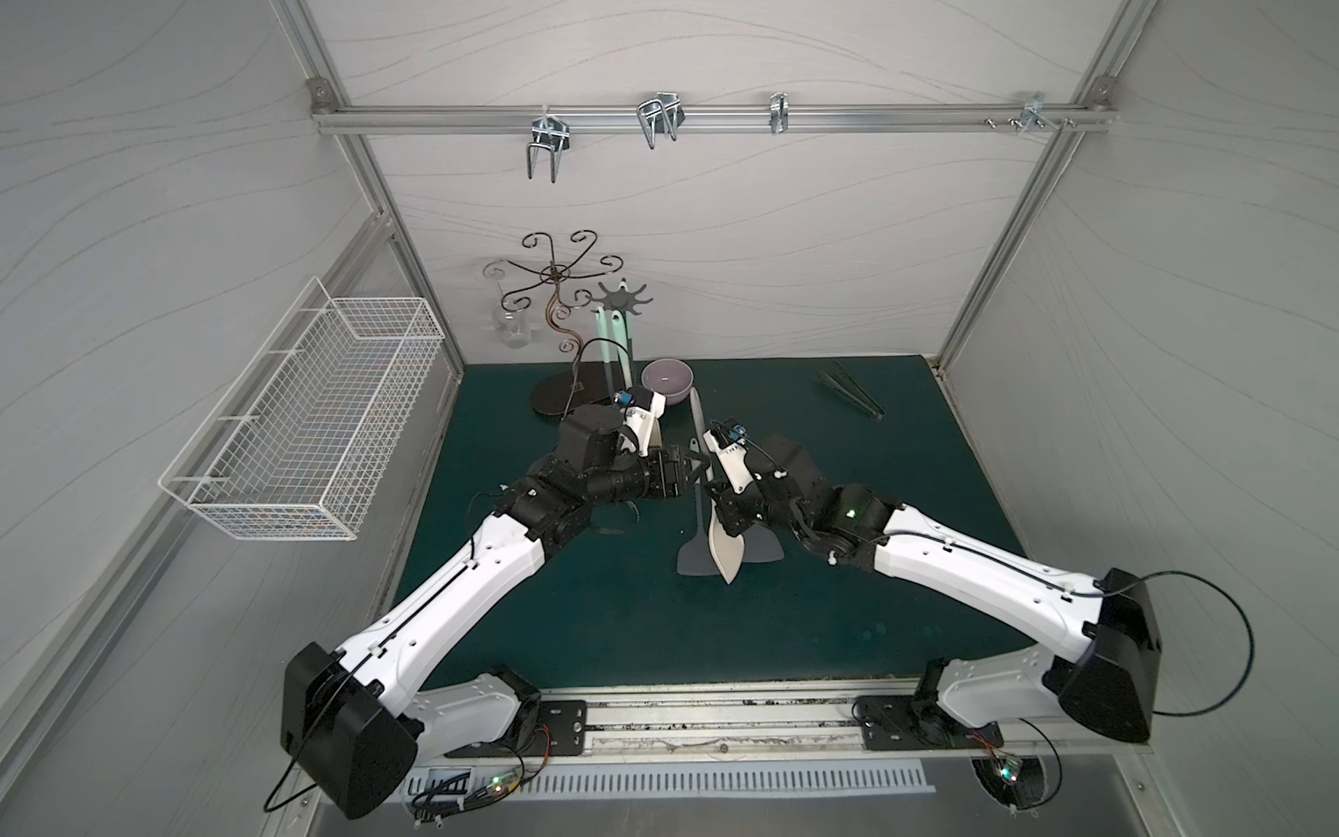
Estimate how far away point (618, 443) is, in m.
0.598
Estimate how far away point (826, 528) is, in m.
0.544
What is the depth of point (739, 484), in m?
0.657
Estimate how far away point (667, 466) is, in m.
0.642
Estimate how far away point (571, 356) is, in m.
1.097
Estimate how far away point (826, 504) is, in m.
0.584
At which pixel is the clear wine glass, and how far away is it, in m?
(508, 323), 1.007 m
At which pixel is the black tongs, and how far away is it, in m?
(866, 403), 1.159 m
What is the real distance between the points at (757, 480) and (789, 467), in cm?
3.8
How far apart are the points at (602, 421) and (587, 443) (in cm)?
4.0
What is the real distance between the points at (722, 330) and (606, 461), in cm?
70.7
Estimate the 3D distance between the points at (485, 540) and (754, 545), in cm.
53.7
